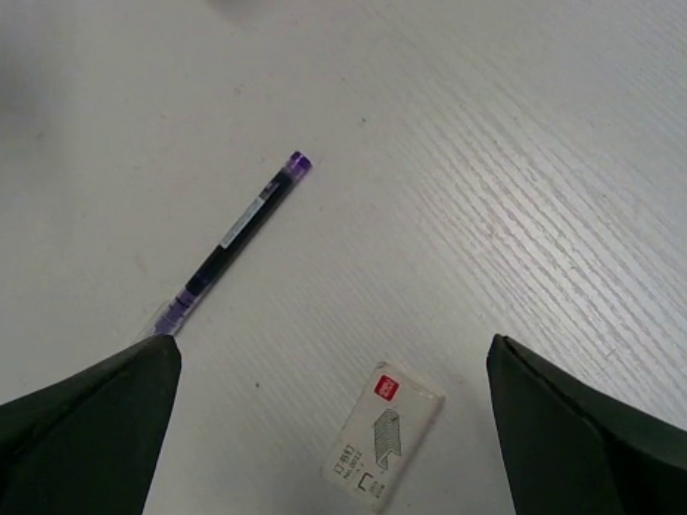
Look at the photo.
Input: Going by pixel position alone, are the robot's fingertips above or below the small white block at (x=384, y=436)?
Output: above
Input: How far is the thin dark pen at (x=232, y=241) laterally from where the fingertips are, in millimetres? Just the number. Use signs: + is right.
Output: -54
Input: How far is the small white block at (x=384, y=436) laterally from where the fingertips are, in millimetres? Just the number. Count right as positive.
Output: +17
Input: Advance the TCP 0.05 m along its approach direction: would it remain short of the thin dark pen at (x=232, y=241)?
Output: yes
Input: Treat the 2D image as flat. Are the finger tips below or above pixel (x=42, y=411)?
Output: above
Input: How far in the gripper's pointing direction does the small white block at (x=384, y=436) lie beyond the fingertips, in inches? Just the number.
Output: 0.8
